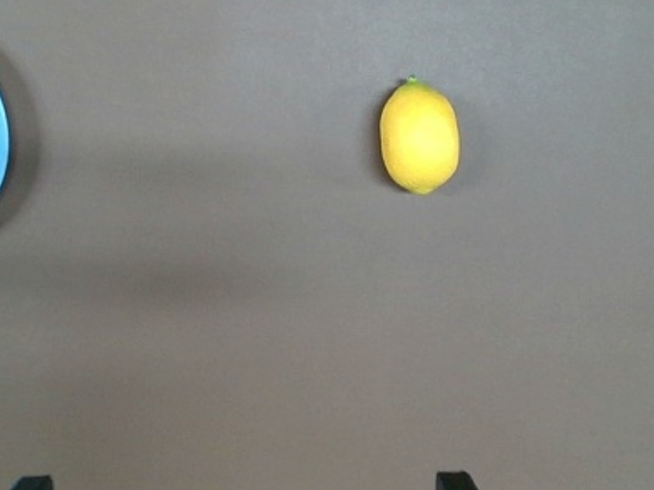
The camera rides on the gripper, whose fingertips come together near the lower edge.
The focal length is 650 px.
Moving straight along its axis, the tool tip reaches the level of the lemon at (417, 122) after 34 cm.
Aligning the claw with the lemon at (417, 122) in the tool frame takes 11 cm right and 11 cm up.
